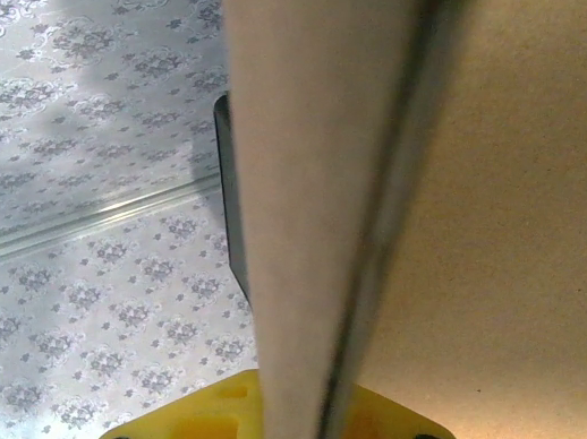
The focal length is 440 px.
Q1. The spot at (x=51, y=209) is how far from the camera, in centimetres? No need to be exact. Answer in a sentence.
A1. The spot at (x=51, y=209) lies at roughly 67 cm from the camera.

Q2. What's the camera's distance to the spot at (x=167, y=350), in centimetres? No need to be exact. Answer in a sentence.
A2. The depth of the spot at (x=167, y=350) is 73 cm.

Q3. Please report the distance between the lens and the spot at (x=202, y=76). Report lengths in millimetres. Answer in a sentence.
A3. In this image, the depth of the spot at (x=202, y=76) is roughly 498 mm.

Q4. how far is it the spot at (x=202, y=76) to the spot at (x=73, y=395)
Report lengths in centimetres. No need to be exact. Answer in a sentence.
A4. The 3D distance between the spot at (x=202, y=76) and the spot at (x=73, y=395) comes to 54 cm.

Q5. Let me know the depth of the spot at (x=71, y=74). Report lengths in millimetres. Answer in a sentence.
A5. The distance from the camera to the spot at (x=71, y=74) is 401 mm.

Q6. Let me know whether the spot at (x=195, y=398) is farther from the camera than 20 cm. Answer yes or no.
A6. No.

